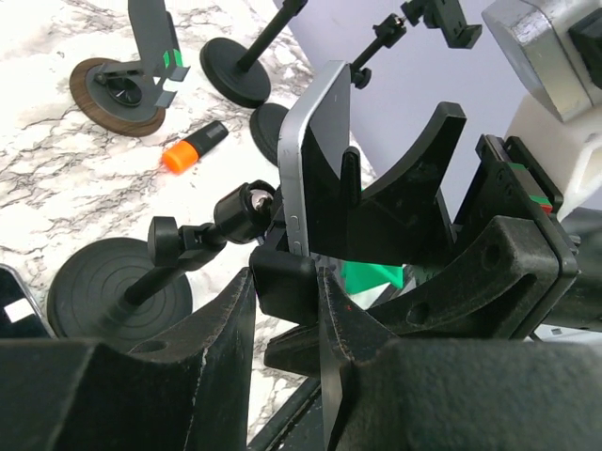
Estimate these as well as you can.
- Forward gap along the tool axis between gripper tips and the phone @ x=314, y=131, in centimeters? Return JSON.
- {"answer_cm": 2.7}
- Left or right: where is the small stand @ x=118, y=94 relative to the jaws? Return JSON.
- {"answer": "left"}
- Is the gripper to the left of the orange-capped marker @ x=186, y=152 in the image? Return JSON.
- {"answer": false}
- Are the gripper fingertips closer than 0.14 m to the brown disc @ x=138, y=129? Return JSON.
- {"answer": false}
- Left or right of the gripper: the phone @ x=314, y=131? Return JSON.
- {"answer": "right"}
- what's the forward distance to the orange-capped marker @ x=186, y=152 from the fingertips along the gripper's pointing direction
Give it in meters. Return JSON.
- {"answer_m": 0.238}
